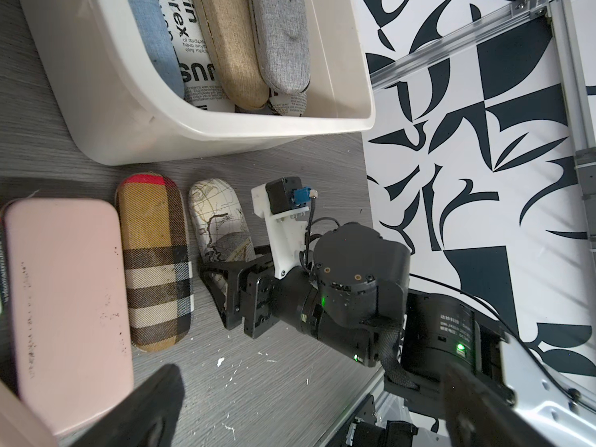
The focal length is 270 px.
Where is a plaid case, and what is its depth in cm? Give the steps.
Position in the image: (149, 200)
Endpoints: (146, 173), (166, 347)
Size in the image = sqrt((166 - 146)^2 + (347 - 173)^2) = 175 px
Actual size ≈ 15.4 cm
Distance = focal length * actual size / size in the image = 270 * 15.4 / 175 = 23.8 cm
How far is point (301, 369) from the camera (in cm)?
45.1
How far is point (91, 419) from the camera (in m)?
0.20
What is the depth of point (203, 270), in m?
0.30
